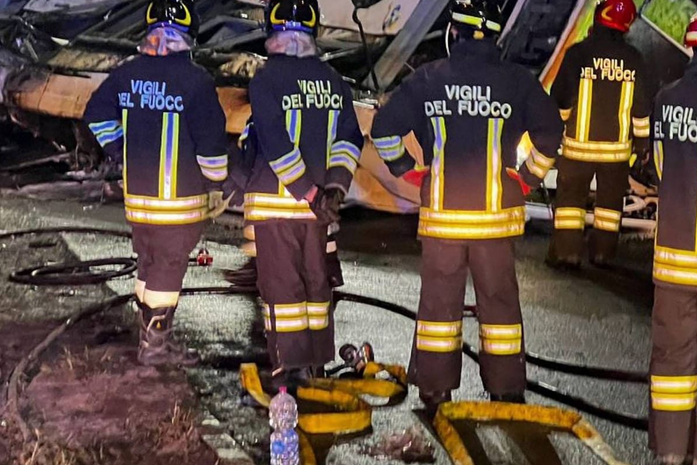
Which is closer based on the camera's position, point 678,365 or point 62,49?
point 678,365

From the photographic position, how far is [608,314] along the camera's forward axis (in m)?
7.23

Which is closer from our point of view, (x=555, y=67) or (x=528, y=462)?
(x=528, y=462)

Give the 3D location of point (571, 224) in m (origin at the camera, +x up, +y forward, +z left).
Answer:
(0.05, 8.26, -1.43)

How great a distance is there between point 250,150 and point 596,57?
3124 mm

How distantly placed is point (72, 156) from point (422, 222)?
728 cm

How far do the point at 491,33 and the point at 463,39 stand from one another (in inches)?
4.8

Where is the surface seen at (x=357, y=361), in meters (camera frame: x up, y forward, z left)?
(-0.59, 5.92, -0.04)

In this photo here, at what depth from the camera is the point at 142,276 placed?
5996 millimetres

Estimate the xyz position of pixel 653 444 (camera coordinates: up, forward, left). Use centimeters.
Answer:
(-78, 472, -112)

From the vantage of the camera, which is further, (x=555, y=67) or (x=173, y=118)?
(x=555, y=67)

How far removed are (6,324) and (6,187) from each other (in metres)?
5.50

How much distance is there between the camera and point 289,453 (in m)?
4.55

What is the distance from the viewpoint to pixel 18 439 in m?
4.91

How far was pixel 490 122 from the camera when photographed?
526 centimetres

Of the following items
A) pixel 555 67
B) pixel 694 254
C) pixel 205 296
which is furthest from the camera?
pixel 555 67

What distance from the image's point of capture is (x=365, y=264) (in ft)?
28.7

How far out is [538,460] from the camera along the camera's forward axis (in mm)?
4811

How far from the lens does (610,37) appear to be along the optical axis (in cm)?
806

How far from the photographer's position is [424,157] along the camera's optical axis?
5375 millimetres

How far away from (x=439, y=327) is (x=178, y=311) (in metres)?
2.38

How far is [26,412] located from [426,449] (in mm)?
1643

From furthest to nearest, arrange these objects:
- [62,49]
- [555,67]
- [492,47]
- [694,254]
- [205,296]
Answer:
[62,49]
[555,67]
[205,296]
[492,47]
[694,254]
